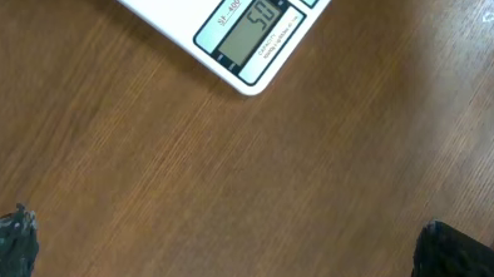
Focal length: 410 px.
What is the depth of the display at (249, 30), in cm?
30.3
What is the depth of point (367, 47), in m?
0.312
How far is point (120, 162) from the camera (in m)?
0.300
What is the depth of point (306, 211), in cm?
29.6
